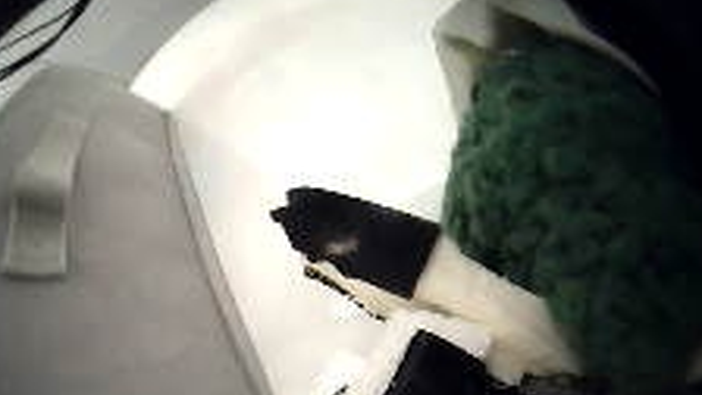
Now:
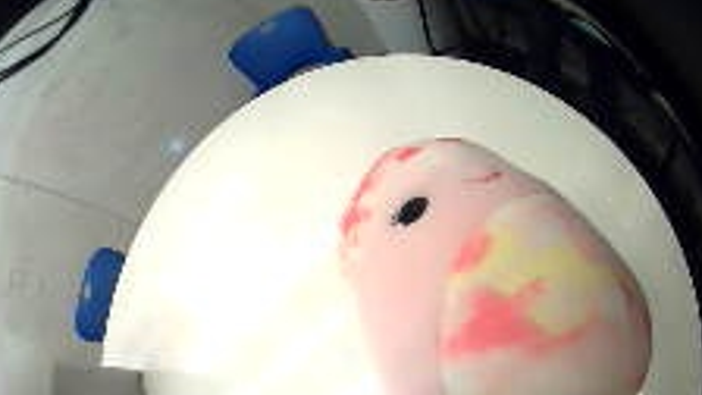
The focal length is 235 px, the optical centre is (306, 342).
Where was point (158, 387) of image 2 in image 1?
[216, 95]
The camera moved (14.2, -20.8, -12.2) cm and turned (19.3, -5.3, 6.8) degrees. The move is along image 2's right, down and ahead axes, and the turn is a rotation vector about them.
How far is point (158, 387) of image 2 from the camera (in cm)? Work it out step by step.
Same point in image 1: (216, 95)
Lens distortion: too large to triangulate
Depth by eye ~ 31.2 cm
